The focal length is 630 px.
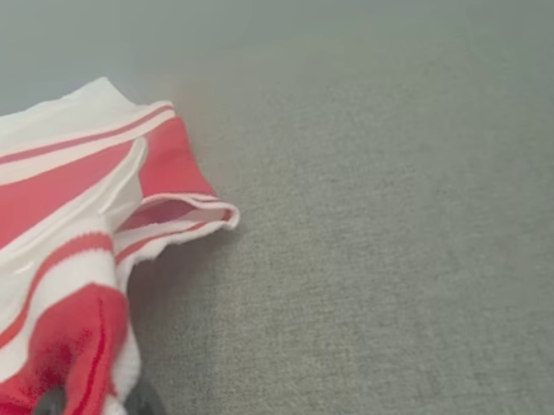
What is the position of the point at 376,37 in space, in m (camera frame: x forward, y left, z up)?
(0.321, -0.041, 0.076)

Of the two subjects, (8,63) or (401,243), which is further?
(8,63)

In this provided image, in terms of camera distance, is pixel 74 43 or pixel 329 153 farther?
pixel 74 43

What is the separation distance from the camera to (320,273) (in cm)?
19.5

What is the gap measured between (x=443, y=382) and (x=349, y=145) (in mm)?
108

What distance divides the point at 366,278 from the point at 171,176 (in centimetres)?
7.6

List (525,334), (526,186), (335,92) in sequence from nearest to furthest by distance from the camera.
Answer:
(525,334) → (526,186) → (335,92)

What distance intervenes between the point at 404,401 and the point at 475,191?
0.08m

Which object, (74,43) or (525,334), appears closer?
(525,334)

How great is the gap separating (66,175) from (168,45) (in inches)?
16.44

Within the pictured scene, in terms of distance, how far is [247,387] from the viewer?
16.5 cm

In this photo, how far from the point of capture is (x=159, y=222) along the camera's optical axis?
0.20 meters

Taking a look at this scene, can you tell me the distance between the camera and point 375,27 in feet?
1.08

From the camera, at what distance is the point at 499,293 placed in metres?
0.18

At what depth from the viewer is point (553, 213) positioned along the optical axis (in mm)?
203

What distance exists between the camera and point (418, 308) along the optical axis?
0.591 ft

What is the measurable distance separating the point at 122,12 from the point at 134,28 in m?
0.02

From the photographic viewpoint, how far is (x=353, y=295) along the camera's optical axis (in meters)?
0.19

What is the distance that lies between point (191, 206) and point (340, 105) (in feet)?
0.30

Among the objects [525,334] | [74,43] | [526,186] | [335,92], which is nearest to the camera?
[525,334]

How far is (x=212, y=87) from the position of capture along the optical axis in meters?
0.31

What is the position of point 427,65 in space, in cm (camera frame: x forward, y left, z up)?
(28.9, -5.7, 5.6)

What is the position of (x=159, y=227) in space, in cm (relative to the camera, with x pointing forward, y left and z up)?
(19.9, 3.6, -0.6)
